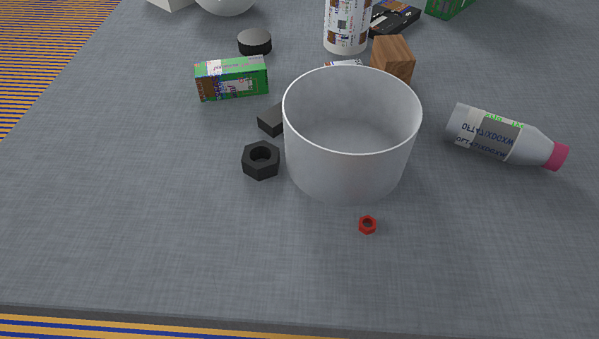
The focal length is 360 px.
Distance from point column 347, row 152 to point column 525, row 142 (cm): 18 centimeters
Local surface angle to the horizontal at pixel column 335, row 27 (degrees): 90 deg
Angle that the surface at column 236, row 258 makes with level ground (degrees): 0 deg
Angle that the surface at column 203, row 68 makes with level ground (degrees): 0 deg
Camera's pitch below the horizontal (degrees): 50 deg
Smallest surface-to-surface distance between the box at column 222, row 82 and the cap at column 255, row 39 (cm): 6 centimeters
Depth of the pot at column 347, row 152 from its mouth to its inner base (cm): 8 centimeters
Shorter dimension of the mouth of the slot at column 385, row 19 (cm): 4 centimeters
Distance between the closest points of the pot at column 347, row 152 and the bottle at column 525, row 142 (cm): 5 centimeters
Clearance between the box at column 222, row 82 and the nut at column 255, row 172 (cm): 11 centimeters
